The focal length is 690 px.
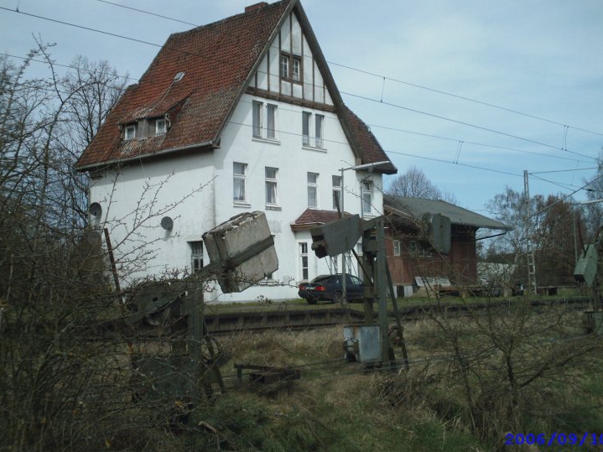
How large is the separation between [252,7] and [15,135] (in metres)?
34.6

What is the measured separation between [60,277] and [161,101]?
30.5 metres

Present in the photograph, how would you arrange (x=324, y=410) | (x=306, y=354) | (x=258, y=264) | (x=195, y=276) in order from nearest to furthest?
1. (x=195, y=276)
2. (x=258, y=264)
3. (x=324, y=410)
4. (x=306, y=354)

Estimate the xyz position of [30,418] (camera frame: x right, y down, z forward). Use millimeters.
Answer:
(-1647, 1173, 4206)

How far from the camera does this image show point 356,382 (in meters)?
8.97

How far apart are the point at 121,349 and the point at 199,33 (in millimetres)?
34490

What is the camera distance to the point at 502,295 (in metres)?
8.89

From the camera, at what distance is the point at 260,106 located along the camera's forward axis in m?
32.4

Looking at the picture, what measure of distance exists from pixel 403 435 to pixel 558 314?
8.10 feet

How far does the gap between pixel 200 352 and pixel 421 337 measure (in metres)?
6.39

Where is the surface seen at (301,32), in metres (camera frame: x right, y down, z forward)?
(0.00, -9.51, 34.02)

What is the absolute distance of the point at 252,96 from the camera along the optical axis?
31726 millimetres

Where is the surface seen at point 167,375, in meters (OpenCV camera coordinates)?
(-0.95, 1.05, 4.89)

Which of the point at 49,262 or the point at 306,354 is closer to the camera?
the point at 49,262

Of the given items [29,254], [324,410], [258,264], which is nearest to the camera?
[29,254]

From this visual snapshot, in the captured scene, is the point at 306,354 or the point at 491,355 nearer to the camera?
the point at 491,355

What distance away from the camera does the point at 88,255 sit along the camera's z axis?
181 inches

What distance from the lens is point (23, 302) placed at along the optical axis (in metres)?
4.25

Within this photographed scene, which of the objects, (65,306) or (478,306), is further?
(478,306)

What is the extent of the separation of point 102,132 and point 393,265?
18140 millimetres

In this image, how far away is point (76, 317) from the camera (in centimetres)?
442

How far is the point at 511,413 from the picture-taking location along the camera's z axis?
28.4 feet

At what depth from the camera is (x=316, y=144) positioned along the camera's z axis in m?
35.2
